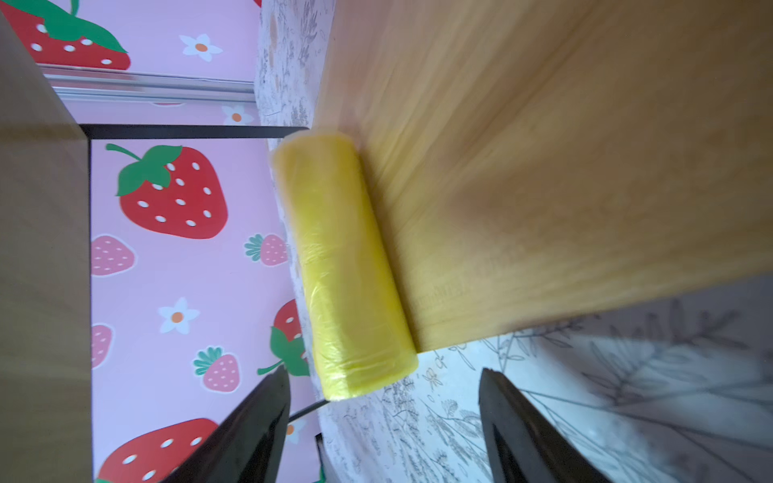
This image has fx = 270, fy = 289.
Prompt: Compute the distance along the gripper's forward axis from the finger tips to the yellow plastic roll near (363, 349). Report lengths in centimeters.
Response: 3.8 centimeters

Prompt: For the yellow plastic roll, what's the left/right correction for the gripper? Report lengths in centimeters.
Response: Left by 1.0 centimeters

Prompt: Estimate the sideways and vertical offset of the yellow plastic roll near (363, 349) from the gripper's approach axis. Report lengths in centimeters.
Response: Left by 1.0 centimeters; down by 2.3 centimeters

